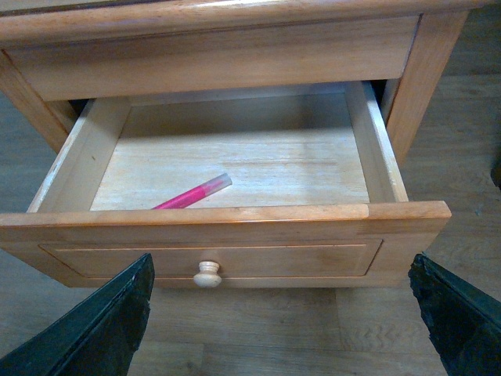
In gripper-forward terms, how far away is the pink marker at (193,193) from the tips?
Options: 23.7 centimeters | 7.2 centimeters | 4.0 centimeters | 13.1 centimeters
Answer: 23.7 centimeters
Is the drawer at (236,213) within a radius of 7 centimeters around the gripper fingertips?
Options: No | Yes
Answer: No
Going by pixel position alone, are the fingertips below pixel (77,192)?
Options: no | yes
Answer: yes
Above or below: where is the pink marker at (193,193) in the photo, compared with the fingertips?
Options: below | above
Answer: above
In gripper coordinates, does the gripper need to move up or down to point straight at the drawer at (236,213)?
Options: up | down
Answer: down
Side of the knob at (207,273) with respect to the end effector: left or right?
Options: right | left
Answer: left
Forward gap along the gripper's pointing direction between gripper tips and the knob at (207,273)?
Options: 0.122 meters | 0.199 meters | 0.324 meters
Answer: 0.122 meters
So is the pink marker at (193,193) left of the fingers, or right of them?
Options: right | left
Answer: left
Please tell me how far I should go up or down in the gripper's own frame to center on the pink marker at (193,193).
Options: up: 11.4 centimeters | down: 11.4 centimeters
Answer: down: 11.4 centimeters
